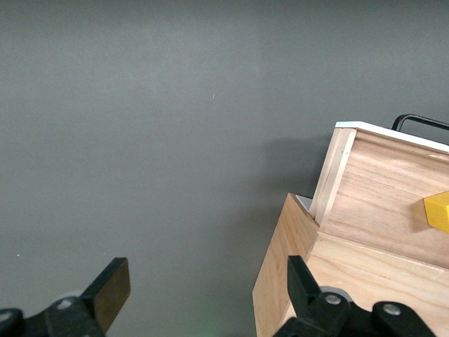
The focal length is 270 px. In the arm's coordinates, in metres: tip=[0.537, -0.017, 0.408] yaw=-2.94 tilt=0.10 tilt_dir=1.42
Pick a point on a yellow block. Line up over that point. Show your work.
Yellow block: at (436, 203)
Where the gripper would land: (228, 164)
Error right in the picture ≈ 0.327 m
Error up in the picture ≈ -0.040 m
Picture right, in the arm's axes = (cos(yaw), sin(yaw)) = (cos(-2.94), sin(-2.94)) = (-0.980, -0.200)
Picture up, in the arm's axes = (-sin(yaw), cos(yaw)) = (0.200, -0.980)
Move = error right × picture right + error up × picture up = 0.327 × (-0.980, -0.200) + (-0.040) × (0.200, -0.980) = (-0.328, -0.026) m
New position = tip + move = (0.537, -0.017) + (-0.328, -0.026) = (0.209, -0.043) m
Distance to move = √((-0.328)² + (-0.026)²) = 0.329 m
Lined up already (within 0.02 m)? 0.329 ≥ 0.02, so no
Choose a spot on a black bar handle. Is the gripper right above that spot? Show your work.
Black bar handle: at (400, 121)
Where the gripper would land: (228, 164)
Error right in the picture ≈ 0.260 m
Error up in the picture ≈ 0.088 m
Picture right, in the arm's axes = (cos(yaw), sin(yaw)) = (cos(-2.94), sin(-2.94)) = (-0.980, -0.200)
Picture up, in the arm's axes = (-sin(yaw), cos(yaw)) = (0.200, -0.980)
Move = error right × picture right + error up × picture up = 0.260 × (-0.980, -0.200) + 0.088 × (0.200, -0.980) = (-0.237, -0.138) m
New position = tip + move = (0.537, -0.017) + (-0.237, -0.138) = (0.300, -0.155) m
Distance to move = √((-0.237)² + (-0.138)²) = 0.274 m
Lined up (within 0.02 m)? 0.274 ≥ 0.02, so no
